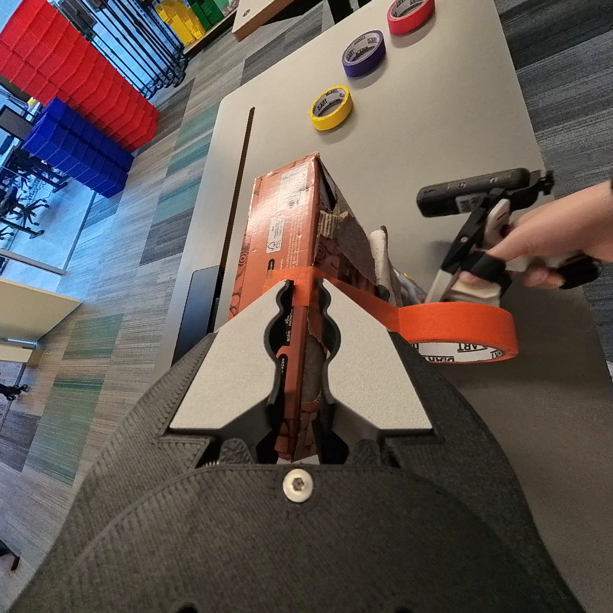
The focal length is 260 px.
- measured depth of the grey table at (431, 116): 18 inches
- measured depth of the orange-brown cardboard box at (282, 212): 7 inches
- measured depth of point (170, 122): 128 inches
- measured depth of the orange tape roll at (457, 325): 7 inches
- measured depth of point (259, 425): 3 inches
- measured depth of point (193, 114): 117 inches
